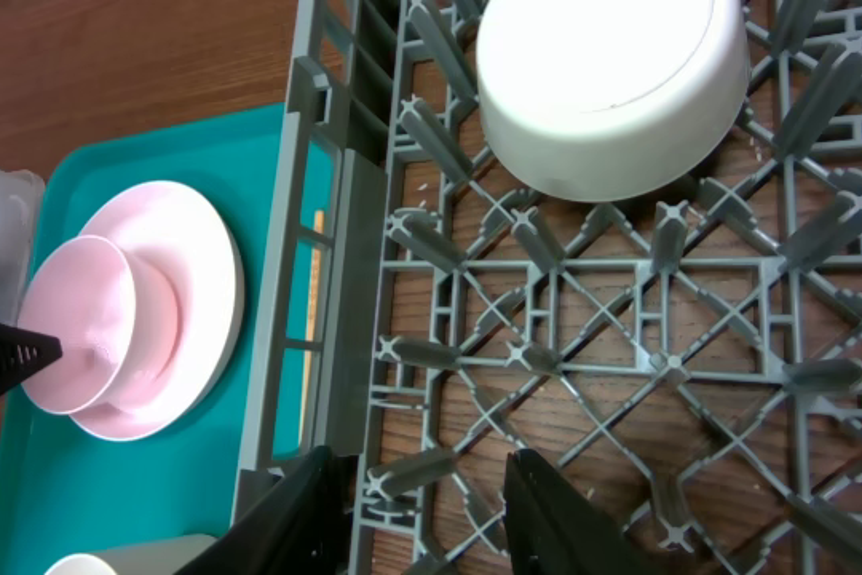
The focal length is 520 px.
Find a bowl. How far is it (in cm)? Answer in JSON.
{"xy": [101, 302], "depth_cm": 38.6}
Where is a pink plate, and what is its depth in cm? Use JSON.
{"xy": [158, 221], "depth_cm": 39.2}
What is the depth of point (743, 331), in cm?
22.5
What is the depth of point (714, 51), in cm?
18.0
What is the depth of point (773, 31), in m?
0.23
